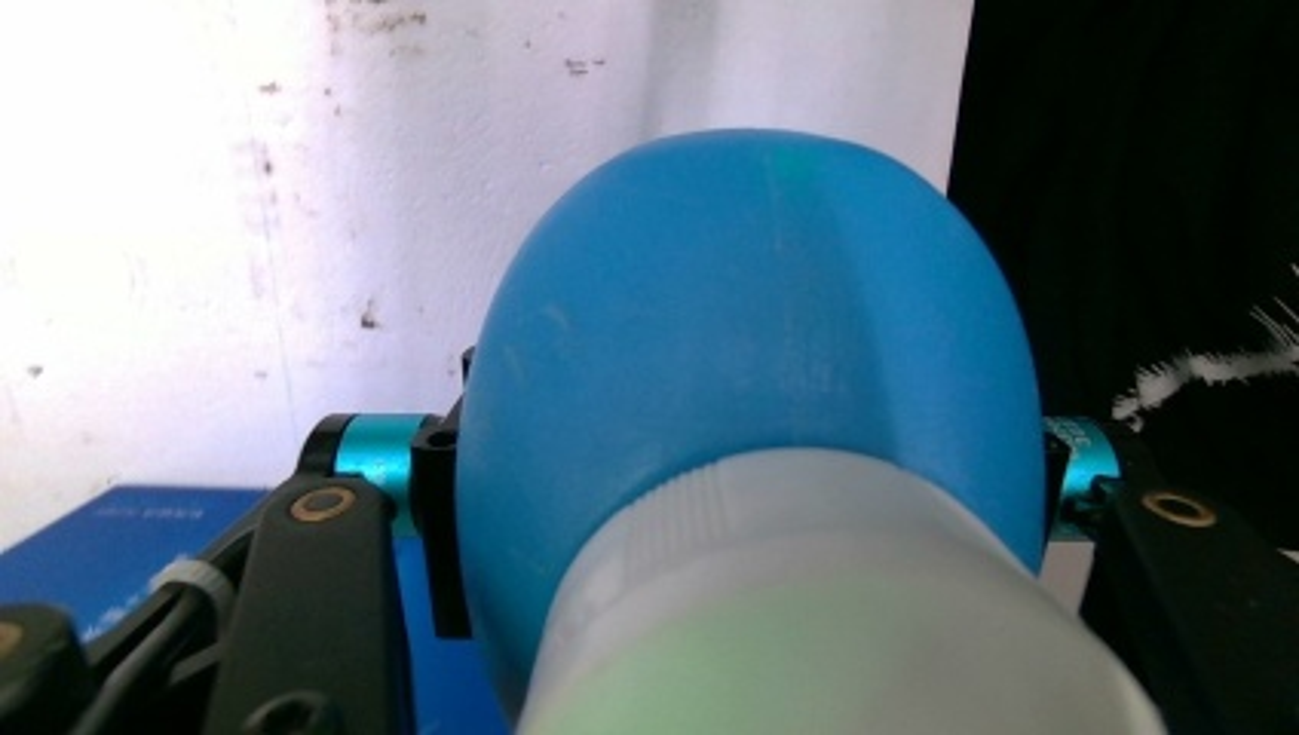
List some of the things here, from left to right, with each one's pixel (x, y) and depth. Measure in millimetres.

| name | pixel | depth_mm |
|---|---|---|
| blue book | [99, 561] | 261 |
| black cloth | [1128, 169] | 345 |

